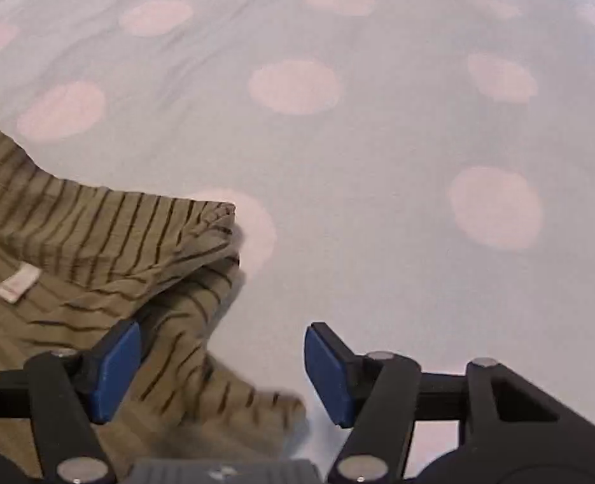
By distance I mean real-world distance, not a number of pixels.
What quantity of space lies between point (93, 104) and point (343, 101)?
18.8 cm

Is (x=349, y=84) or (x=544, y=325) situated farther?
(x=349, y=84)

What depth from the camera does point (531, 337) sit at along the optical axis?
24.1 cm

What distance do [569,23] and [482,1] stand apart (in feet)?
0.36

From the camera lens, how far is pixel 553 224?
0.920ft

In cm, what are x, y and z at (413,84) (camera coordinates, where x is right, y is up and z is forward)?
(9.2, 11.9, 34.4)

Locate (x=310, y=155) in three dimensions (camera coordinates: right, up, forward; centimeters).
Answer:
(0.9, 5.6, 30.3)

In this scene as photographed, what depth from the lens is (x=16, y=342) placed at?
0.21 meters

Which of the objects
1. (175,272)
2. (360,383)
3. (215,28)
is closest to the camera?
(360,383)

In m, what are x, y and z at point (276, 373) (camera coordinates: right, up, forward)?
(-0.009, -0.065, 0.230)

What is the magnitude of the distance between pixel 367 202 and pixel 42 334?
197mm

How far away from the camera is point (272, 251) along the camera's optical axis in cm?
26.6

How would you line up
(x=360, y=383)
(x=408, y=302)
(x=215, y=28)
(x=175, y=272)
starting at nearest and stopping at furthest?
(x=360, y=383) → (x=175, y=272) → (x=408, y=302) → (x=215, y=28)

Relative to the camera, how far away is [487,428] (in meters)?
0.07

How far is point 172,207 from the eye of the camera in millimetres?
252

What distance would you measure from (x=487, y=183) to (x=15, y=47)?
427mm

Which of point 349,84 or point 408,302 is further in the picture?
point 349,84

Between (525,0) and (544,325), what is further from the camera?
(525,0)

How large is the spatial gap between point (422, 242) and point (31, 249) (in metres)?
0.23

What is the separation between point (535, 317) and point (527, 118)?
0.17m

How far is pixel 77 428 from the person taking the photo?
62 millimetres

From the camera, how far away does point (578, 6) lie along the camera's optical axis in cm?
44.3

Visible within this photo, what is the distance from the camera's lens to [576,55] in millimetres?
384
